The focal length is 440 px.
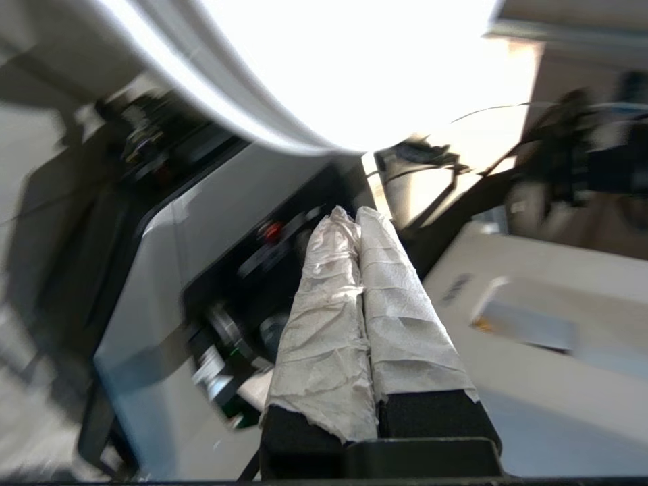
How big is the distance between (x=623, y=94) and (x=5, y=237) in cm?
131.0

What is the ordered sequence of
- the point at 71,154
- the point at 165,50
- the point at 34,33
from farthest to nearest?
the point at 71,154
the point at 34,33
the point at 165,50

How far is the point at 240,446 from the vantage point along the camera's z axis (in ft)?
2.246

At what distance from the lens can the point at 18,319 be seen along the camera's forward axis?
0.603m

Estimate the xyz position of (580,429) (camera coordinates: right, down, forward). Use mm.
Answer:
(157, 114, 270)

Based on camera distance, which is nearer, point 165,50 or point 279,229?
point 165,50

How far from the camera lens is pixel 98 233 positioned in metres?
0.438

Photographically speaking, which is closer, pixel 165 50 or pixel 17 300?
pixel 165 50

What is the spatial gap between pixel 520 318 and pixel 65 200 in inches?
22.98

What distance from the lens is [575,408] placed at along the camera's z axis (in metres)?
0.274

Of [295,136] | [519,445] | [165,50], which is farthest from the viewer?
[519,445]

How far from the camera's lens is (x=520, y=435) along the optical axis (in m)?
0.305

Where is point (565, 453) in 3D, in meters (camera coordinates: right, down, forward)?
(0.156, 0.137, 0.286)

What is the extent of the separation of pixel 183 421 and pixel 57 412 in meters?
0.317

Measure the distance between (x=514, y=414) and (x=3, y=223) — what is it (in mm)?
608

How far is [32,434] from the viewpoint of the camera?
2.274 feet

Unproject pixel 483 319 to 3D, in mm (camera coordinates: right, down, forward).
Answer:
(135, 65, 377)

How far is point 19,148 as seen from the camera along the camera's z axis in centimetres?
52.2

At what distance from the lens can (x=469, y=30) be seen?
0.290 meters

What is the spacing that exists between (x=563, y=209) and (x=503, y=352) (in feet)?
1.177

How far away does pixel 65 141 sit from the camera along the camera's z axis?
0.566 metres

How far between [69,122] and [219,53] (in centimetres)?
50.2

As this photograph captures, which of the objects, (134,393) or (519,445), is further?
(134,393)
